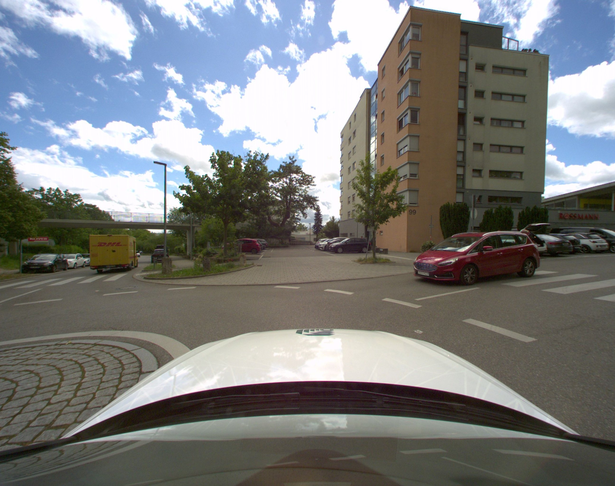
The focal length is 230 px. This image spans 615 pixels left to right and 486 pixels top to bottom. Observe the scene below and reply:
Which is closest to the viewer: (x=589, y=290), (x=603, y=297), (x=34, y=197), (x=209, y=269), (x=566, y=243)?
(x=603, y=297)

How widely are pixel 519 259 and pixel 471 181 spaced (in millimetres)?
19985

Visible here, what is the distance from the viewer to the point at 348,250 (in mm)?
23634

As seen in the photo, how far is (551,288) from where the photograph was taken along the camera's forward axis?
245 inches

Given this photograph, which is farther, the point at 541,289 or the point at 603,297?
the point at 541,289

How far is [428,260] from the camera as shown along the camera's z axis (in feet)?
25.3

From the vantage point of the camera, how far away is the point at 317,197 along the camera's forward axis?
42689 mm

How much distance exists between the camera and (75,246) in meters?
46.8

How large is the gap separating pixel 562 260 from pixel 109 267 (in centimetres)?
2742

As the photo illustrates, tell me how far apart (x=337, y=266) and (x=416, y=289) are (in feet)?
20.4

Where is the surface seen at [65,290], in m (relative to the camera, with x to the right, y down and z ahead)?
(-10.06, 1.97, 9.40)

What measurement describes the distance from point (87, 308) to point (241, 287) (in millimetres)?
4150

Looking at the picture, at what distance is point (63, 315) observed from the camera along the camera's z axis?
5755 millimetres

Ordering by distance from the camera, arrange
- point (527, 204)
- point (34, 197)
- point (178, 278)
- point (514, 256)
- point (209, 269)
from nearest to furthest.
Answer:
point (514, 256) → point (178, 278) → point (209, 269) → point (34, 197) → point (527, 204)

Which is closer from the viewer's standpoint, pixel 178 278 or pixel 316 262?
pixel 178 278

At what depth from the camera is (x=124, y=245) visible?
16.3 metres

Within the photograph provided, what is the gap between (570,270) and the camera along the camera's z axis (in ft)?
29.2

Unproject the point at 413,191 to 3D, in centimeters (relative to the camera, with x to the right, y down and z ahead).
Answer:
(1035, -499, 2339)

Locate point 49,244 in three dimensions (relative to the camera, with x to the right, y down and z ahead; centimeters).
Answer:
(-4269, 44, 3753)

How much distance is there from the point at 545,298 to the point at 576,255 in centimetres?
1389

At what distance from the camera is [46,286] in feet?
35.3

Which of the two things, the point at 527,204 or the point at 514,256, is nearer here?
the point at 514,256

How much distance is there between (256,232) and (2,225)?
2730cm
